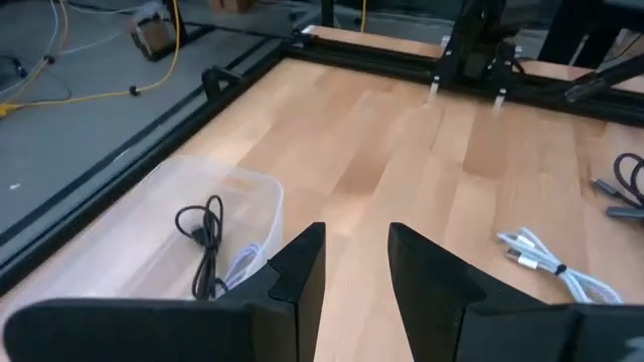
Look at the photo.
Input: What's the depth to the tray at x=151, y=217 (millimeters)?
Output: Roughly 402 millimeters from the viewpoint.
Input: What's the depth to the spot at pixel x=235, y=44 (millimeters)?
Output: Roughly 3374 millimeters from the viewpoint.
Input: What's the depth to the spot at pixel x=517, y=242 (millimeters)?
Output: Roughly 343 millimeters from the viewpoint.
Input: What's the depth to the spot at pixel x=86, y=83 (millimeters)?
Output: Roughly 2843 millimeters from the viewpoint.
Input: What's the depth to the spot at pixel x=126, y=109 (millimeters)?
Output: Roughly 2541 millimeters from the viewpoint.
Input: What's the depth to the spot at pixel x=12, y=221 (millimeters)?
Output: Roughly 1731 millimeters from the viewpoint.
